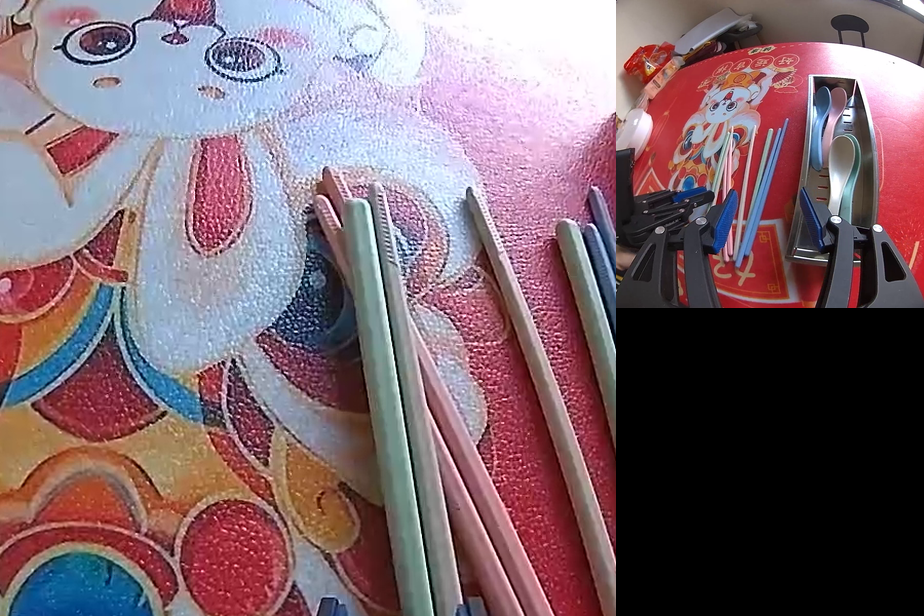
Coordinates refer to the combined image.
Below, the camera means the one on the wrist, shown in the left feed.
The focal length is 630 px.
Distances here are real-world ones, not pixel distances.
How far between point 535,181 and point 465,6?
0.13 meters

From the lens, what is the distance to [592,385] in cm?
17.4

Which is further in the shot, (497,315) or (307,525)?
(497,315)

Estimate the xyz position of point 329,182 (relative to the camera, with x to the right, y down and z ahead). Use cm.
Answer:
(0.6, -3.8, 18.9)

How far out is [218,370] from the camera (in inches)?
5.88

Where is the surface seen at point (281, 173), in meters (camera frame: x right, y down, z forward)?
(-0.009, -0.041, 0.190)

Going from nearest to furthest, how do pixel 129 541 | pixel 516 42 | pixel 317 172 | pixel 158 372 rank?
1. pixel 129 541
2. pixel 158 372
3. pixel 317 172
4. pixel 516 42

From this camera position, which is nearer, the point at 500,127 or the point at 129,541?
the point at 129,541

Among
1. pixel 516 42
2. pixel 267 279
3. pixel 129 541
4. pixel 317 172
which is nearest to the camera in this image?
pixel 129 541

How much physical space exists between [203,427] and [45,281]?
0.187 feet

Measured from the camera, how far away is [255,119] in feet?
0.66

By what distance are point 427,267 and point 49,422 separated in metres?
0.11

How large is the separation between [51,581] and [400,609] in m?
0.08

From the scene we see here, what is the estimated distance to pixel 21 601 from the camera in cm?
11.0

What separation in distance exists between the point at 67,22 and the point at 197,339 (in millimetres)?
151

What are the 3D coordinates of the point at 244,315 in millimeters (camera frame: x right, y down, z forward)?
(-16, 1, 160)

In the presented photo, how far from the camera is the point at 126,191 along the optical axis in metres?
0.17

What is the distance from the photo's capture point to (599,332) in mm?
179

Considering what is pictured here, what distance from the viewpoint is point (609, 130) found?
0.26 metres

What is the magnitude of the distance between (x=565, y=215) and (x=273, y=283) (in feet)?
0.38

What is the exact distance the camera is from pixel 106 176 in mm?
176

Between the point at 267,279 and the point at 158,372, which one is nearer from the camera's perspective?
the point at 158,372

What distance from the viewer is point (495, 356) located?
17.1cm
